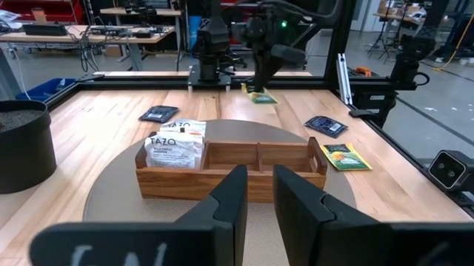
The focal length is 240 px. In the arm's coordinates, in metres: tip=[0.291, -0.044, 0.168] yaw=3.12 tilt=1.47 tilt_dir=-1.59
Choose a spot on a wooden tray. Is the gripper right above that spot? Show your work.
Wooden tray: pixel (167, 183)
Where the gripper would land: below the picture
Error right in the picture: about -0.099 m
Error up in the picture: about 0.161 m
Picture right, in the arm's axes = (cos(yaw), sin(yaw)) = (cos(3.12), sin(3.12)) = (-1.000, 0.022)
Picture up, in the arm's axes = (-sin(yaw), cos(yaw)) = (-0.022, -1.000)
Move = error right * picture right + error up * picture up = -0.099 * (-1.000, 0.022) + 0.161 * (-0.022, -1.000) = (0.095, -0.163) m
New position = tip + move = (0.291, -0.044) + (0.095, -0.163) = (0.386, -0.207) m
Distance to move = sqrt(0.095^2 + (-0.163)^2) = 0.189 m
Lined up (within 0.02 m)? 0.189 >= 0.02, so no
